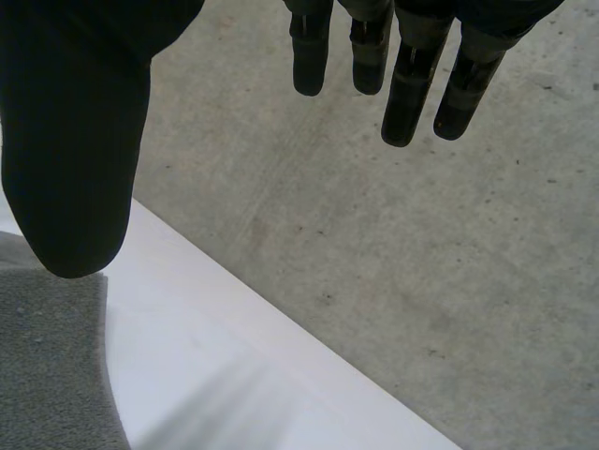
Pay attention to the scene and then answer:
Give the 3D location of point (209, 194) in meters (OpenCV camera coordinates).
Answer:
(-0.175, -0.055, 0.742)

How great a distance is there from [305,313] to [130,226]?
1.181 ft

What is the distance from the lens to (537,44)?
1.889ft

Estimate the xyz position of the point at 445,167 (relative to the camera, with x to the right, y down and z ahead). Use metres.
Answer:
(0.250, -0.092, 0.618)

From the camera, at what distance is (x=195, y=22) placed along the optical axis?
74.0 cm

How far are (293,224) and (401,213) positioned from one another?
0.647ft

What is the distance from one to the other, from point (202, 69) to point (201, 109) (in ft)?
0.26

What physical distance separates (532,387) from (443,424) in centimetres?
15.6

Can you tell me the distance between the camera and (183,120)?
29.70 inches

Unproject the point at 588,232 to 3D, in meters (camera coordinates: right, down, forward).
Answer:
(0.450, 0.015, 0.562)

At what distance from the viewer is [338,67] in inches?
26.13

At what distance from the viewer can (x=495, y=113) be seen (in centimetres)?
59.4

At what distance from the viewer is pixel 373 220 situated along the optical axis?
25.70 inches

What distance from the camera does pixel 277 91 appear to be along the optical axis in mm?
697

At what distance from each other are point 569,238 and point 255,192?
1.740ft

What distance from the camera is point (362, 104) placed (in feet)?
2.14

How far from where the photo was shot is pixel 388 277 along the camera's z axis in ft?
2.13

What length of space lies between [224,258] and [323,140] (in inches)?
11.81
